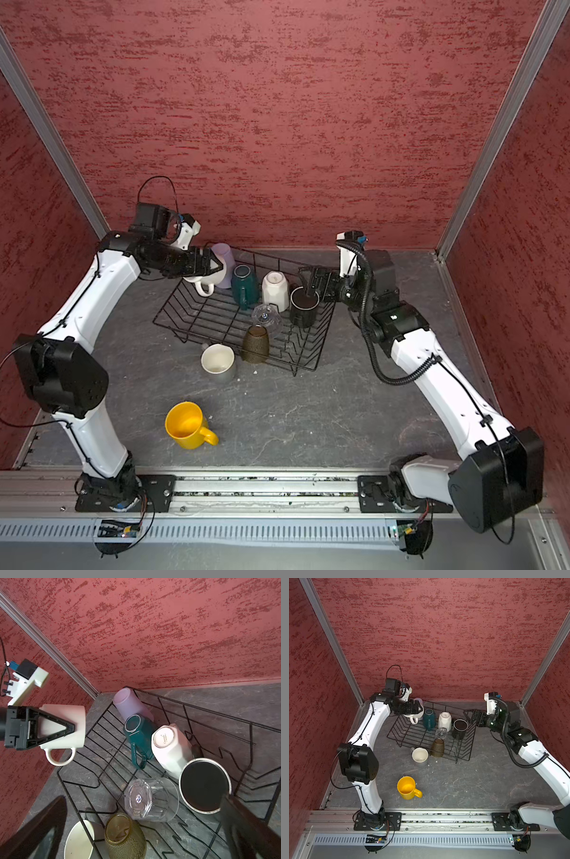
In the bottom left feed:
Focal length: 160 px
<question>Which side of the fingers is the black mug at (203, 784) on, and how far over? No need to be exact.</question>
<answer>Probably 0.10 m to the right.</answer>
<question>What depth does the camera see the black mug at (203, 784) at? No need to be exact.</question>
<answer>I'd estimate 0.25 m.</answer>
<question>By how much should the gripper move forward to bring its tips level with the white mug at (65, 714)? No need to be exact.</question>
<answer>That'd be 0.21 m.</answer>
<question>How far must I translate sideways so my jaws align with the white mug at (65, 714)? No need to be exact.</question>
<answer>Should be 0.14 m to the left.</answer>
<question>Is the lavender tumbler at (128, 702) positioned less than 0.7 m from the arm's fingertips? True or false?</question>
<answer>true</answer>
